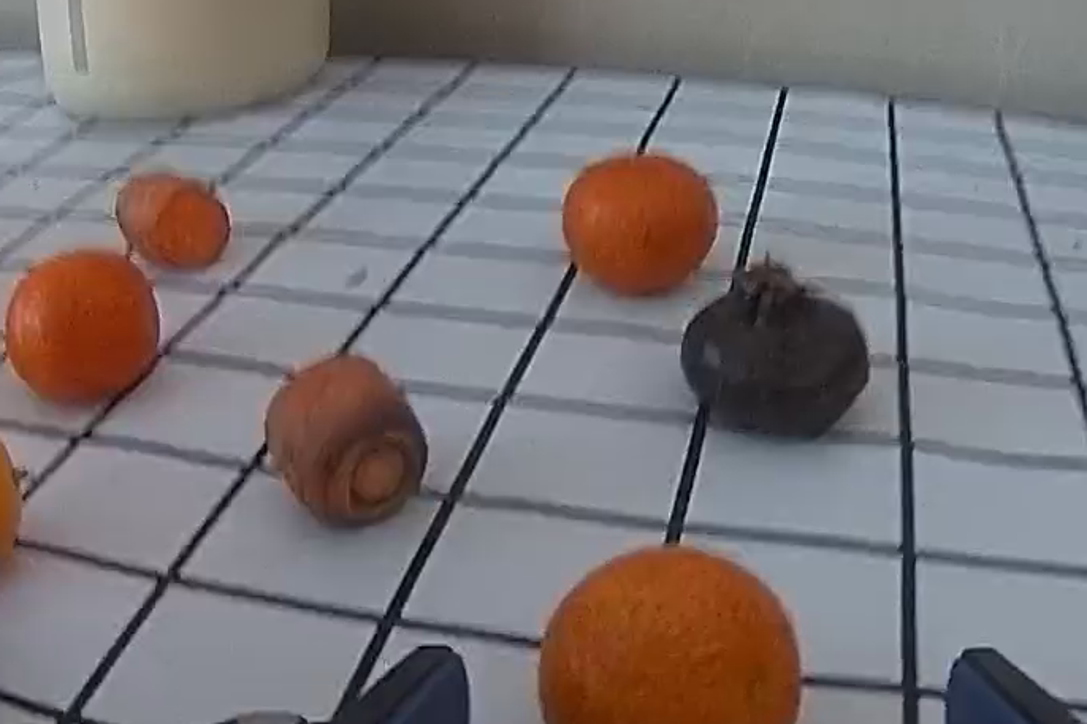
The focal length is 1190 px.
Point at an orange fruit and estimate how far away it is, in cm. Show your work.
Position in the image: (672, 656)
Opposite edges: (539, 680), (799, 680)
Apparent size = 799 - 539 = 260 px
Actual size ~ 3.9 cm
Distance from the camera = focal length * actual size / apparent size = 1190 * 3.9 / 260 = 17.9 cm
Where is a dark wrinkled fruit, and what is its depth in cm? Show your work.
Position in the image: (778, 355)
Opposite edges: (717, 299), (837, 419)
Apparent size = sqrt((837 - 717)**2 + (419 - 299)**2) = 170 px
Actual size ~ 4.0 cm
Distance from the camera = focal length * actual size / apparent size = 1190 * 4.0 / 170 = 28.0 cm
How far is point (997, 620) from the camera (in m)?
0.225
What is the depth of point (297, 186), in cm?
40.0
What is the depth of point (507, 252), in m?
0.360
